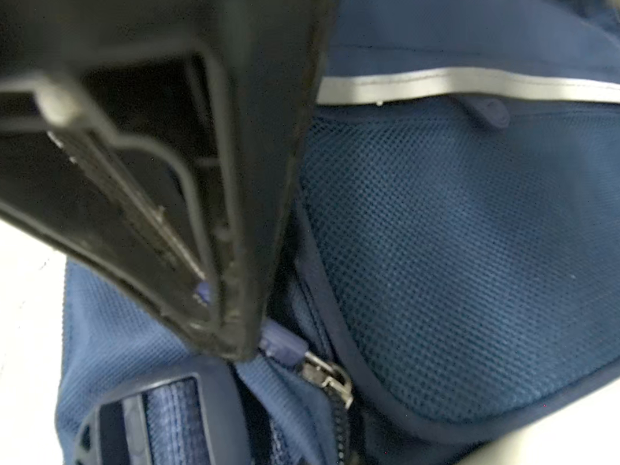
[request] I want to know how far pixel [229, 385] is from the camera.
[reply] 9.2 centimetres.
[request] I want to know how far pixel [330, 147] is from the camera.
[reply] 11.7 centimetres.
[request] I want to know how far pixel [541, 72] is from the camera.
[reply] 16.6 centimetres.
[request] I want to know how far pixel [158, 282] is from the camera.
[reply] 8.3 centimetres.
